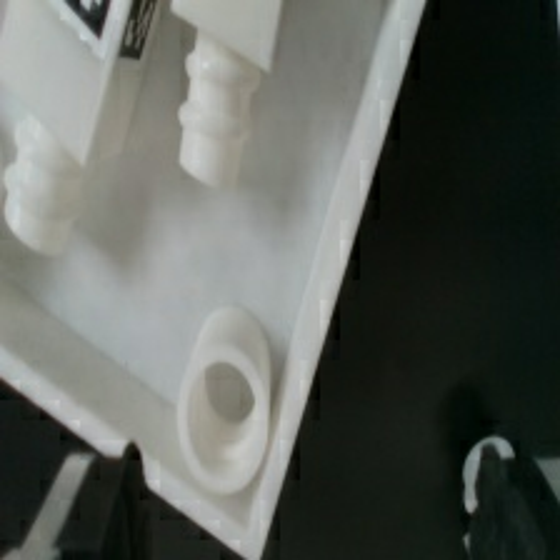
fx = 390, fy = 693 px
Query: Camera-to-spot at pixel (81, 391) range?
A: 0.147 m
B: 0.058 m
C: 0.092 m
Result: A
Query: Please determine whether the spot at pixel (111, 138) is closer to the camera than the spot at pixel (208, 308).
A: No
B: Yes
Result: B
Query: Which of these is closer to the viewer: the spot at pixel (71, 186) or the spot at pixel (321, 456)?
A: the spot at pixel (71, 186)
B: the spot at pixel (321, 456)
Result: A
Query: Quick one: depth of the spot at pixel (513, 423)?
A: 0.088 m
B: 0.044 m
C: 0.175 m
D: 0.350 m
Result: C
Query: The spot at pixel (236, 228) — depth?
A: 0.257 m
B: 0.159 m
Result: B
